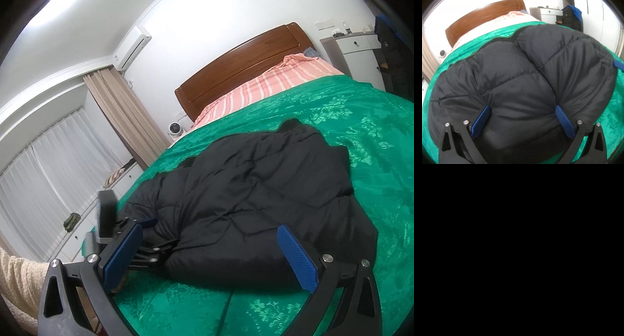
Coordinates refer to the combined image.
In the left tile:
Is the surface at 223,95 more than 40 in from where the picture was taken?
yes
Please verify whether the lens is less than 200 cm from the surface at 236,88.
yes
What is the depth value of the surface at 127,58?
187.3 cm
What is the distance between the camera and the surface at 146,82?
216.4 cm
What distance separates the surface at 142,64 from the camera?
198.6 cm
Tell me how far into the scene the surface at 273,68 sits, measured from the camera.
116.0 cm
